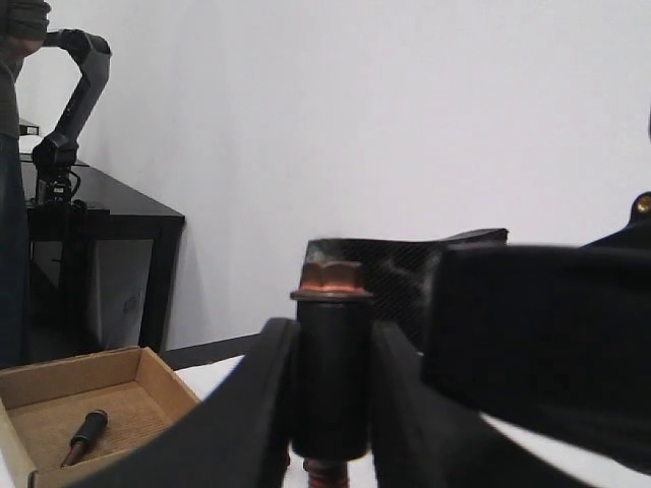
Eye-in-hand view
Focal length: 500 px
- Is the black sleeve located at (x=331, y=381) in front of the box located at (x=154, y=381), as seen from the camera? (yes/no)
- yes
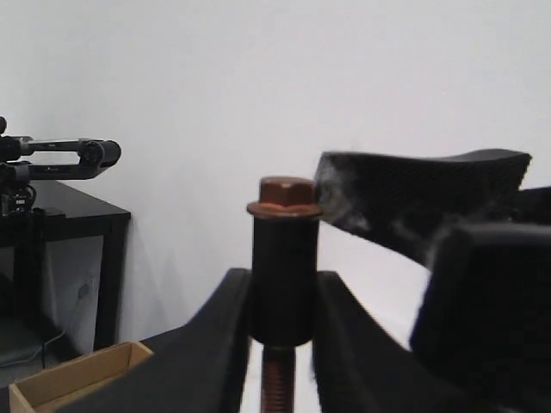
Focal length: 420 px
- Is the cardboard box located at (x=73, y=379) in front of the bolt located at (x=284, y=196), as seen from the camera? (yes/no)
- no
